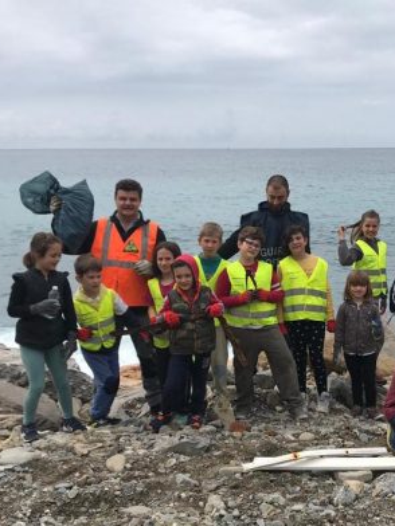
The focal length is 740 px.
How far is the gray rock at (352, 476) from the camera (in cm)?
572.7
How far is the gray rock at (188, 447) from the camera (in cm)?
631.6
